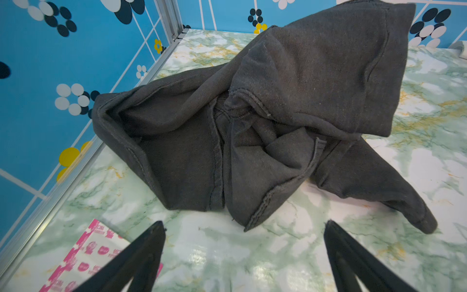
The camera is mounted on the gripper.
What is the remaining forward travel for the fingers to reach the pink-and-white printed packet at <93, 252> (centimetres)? 3.3 cm
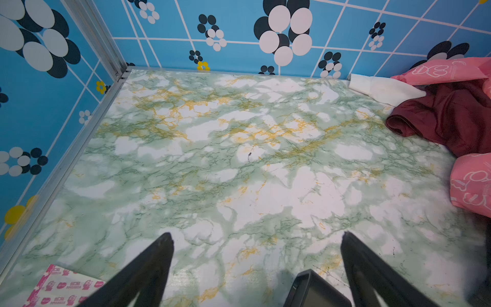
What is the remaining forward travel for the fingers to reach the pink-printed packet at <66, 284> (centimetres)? 6.4 cm
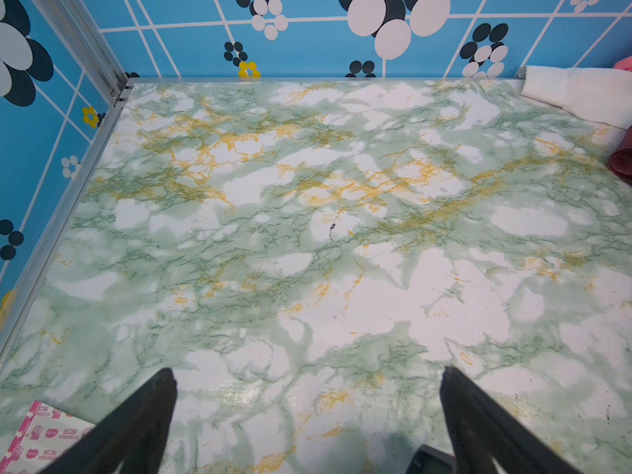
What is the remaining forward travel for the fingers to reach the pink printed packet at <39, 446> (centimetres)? 6.9 cm
